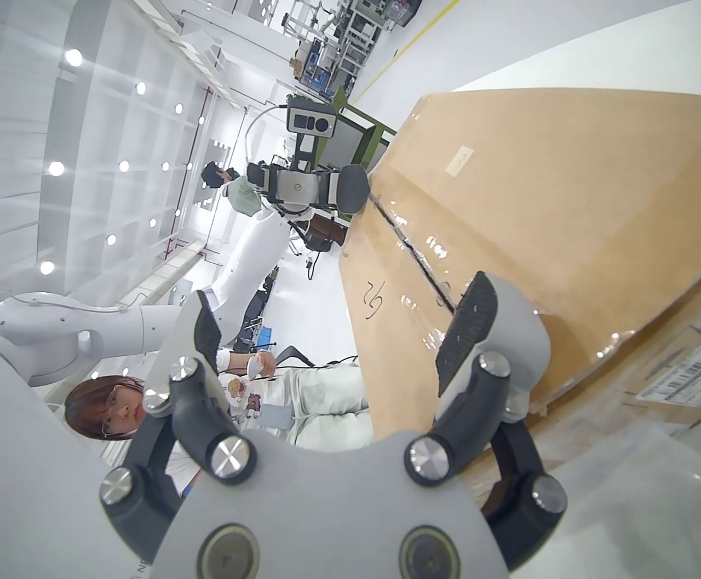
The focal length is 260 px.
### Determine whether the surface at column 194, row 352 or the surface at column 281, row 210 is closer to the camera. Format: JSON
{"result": "surface at column 194, row 352"}

